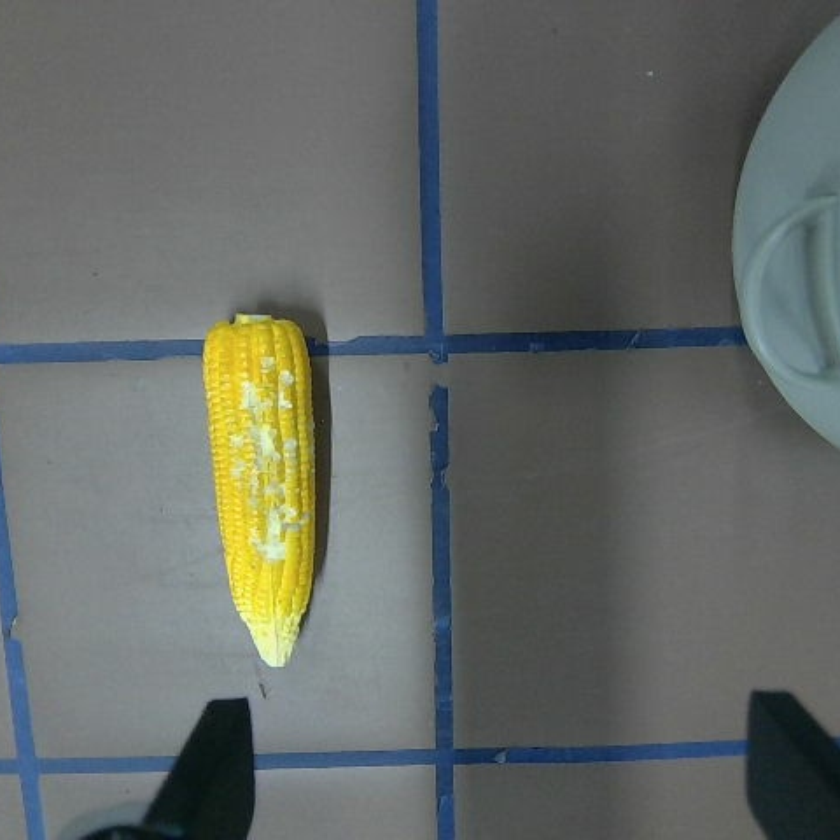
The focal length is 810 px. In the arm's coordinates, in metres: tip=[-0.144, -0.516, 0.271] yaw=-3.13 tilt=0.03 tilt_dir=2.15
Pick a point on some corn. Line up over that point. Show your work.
Corn: at (266, 483)
Going straight down, the gripper lands at: (447, 456)
Error right in the picture ≈ -0.089 m
Error up in the picture ≈ -0.003 m
Picture right, in the arm's axes = (cos(yaw), sin(yaw)) = (cos(-3.13), sin(-3.13)) = (-1.000, -0.012)
Picture up, in the arm's axes = (-sin(yaw), cos(yaw)) = (0.012, -1.000)
Move = error right × picture right + error up × picture up = -0.089 × (-1.000, -0.012) + (-0.003) × (0.012, -1.000) = (0.089, 0.004) m
Goal = tip + move = (-0.144, -0.516) + (0.089, 0.004) = (-0.055, -0.512) m
Length of the move = √(0.089² + 0.004²) = 0.089 m
Lined up before moving (within 0.02 m)? 0.089 ≥ 0.02, so no
